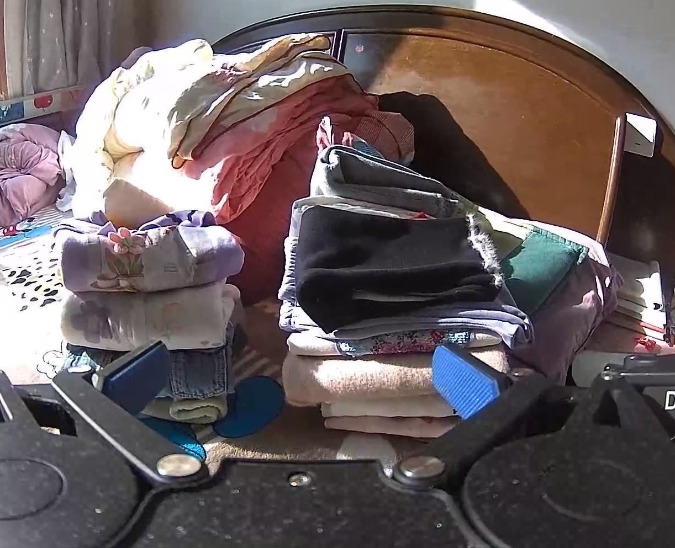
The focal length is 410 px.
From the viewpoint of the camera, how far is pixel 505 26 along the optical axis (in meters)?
0.779

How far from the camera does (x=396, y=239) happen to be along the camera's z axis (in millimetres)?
459

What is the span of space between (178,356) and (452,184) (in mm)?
701

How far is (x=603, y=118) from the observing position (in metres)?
0.678

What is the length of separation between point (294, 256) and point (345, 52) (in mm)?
807

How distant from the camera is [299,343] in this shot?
432mm

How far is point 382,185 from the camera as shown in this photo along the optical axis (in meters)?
0.616

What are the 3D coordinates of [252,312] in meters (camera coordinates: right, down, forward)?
(-0.142, 0.066, 0.684)

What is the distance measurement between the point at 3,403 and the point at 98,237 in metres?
0.396

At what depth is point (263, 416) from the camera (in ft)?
1.571

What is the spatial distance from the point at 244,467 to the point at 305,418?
444 mm

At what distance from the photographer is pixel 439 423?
0.440 meters

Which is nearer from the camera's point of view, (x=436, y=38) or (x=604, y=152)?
(x=604, y=152)

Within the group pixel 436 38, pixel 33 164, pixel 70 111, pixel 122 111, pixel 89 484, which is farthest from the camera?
pixel 70 111

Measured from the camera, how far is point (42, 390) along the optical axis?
0.074 meters

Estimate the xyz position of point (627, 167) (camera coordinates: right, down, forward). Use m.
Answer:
(0.640, -0.218, 0.714)

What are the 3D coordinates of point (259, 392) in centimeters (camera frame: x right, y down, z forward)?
(-10.0, 15.6, 51.9)

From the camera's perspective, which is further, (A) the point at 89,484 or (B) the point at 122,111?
(B) the point at 122,111

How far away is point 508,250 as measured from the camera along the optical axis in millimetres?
644

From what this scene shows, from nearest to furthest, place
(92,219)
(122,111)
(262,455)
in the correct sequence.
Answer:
(262,455)
(92,219)
(122,111)

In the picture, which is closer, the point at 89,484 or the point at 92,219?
the point at 89,484

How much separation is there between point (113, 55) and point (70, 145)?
55.8 centimetres

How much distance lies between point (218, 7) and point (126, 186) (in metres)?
1.170
